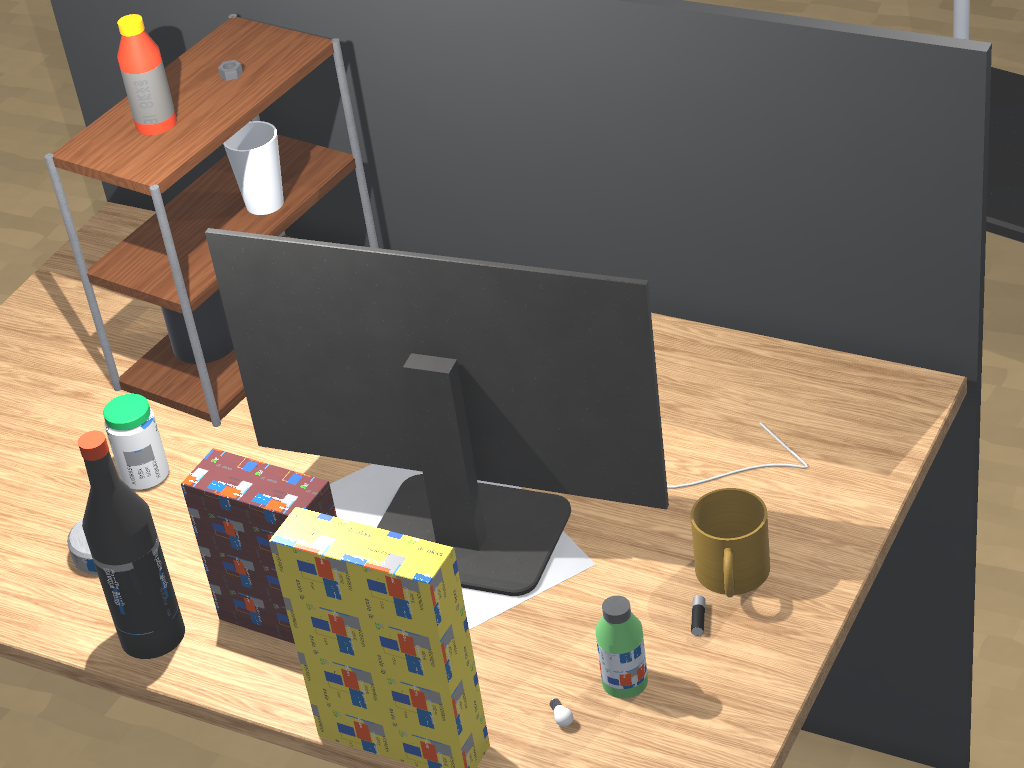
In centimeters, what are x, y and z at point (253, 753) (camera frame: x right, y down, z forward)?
(-40.6, 58.0, 335.4)

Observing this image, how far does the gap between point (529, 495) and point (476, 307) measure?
1.165 feet

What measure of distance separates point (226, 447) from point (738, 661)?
759mm

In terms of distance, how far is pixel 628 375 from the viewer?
229.2cm

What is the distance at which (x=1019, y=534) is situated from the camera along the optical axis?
3535mm

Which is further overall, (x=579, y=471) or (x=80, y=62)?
(x=80, y=62)

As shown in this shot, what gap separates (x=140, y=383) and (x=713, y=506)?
831 millimetres

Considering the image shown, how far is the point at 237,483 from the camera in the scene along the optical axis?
2.344 meters

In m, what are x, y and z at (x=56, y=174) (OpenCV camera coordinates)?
(-0.562, -0.258, 2.633)

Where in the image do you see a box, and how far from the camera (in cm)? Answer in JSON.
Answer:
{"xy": [382, 640], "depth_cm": 216.5}

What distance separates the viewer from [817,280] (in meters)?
2.700

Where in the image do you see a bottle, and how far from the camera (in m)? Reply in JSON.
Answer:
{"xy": [128, 558], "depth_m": 2.355}

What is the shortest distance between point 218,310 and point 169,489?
10.61 inches

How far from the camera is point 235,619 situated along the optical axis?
247.2cm

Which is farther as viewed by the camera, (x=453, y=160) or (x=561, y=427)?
(x=453, y=160)

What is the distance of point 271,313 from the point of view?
2418mm

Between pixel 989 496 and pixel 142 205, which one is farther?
pixel 989 496

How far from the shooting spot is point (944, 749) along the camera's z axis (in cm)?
314.3

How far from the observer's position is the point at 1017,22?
15.695ft
